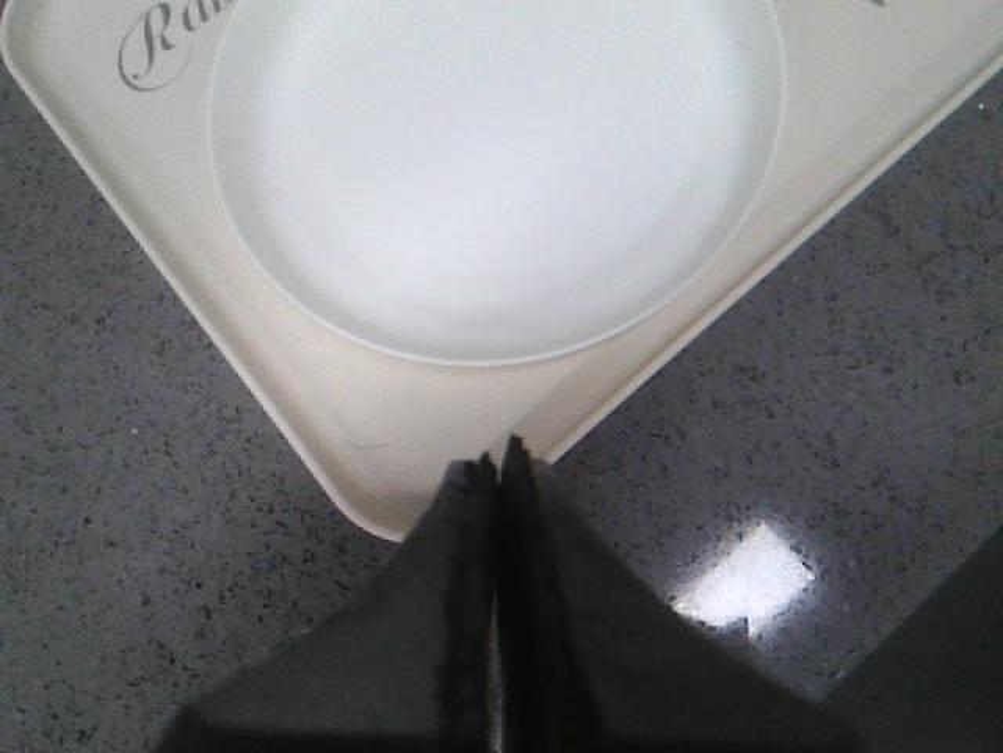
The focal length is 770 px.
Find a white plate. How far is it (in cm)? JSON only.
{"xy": [472, 181], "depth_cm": 26.1}
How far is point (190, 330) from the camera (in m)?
0.263
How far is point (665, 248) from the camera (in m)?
0.243
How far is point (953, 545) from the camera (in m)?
0.212
